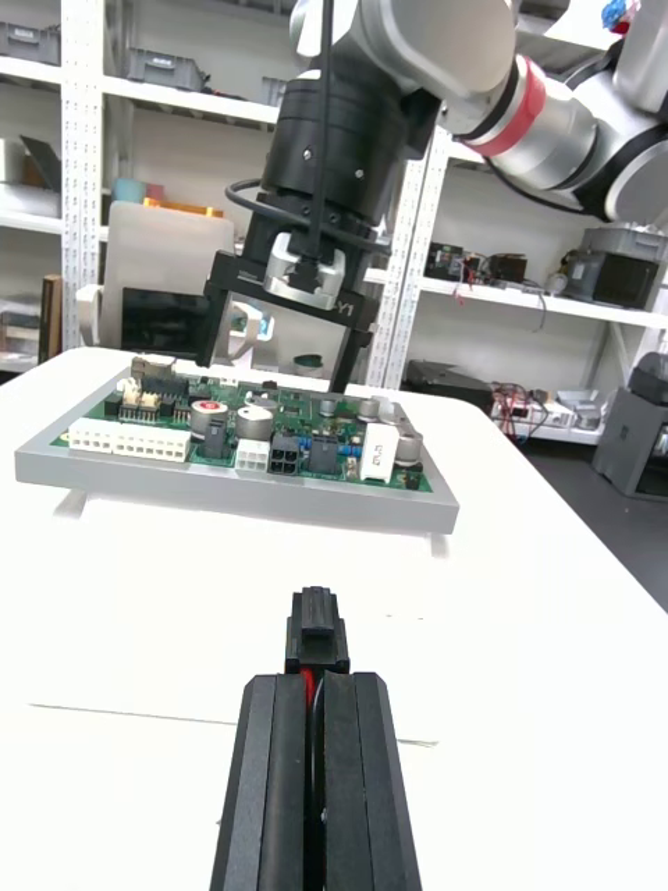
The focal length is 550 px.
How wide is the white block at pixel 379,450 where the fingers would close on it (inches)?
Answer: Roughly 0.6 inches
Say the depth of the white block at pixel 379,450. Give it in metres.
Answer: Roughly 0.251 metres
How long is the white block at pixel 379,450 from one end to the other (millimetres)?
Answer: Roughly 25 millimetres
